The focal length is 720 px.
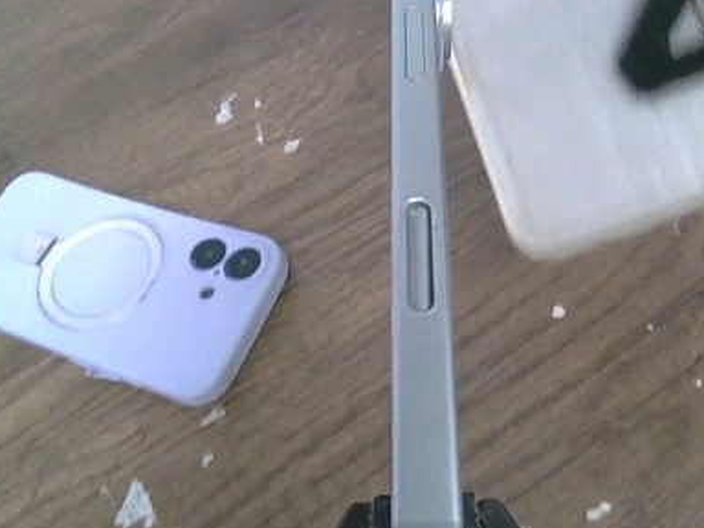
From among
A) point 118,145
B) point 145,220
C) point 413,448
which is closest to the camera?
point 413,448

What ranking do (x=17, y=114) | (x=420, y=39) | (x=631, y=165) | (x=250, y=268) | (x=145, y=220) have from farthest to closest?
(x=17, y=114) → (x=145, y=220) → (x=250, y=268) → (x=631, y=165) → (x=420, y=39)

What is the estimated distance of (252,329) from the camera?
29.3cm

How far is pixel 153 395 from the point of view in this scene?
0.30 m

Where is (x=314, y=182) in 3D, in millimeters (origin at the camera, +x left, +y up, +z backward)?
(17, 38, -337)

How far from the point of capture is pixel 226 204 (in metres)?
0.34

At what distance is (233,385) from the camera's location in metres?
0.29

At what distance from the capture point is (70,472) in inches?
11.23

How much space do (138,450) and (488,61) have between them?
0.637 feet

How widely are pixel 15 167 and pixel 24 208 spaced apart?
0.05m

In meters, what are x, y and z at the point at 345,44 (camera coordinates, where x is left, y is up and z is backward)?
(0.003, 0.115, -0.382)

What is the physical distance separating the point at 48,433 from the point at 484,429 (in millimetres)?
173

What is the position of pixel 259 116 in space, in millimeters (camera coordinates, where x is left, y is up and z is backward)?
(45, 73, -366)

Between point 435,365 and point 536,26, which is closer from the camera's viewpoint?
point 435,365

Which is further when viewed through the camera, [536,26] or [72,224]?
[72,224]

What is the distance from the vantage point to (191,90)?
15.22 inches

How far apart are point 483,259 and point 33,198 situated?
0.21m

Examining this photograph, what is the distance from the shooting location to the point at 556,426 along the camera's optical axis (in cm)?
25.4

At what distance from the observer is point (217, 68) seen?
392mm

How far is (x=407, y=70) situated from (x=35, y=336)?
24.7cm

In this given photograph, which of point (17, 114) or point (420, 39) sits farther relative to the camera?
point (17, 114)

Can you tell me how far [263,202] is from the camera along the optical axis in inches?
13.25

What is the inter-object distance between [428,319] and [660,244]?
0.23 m
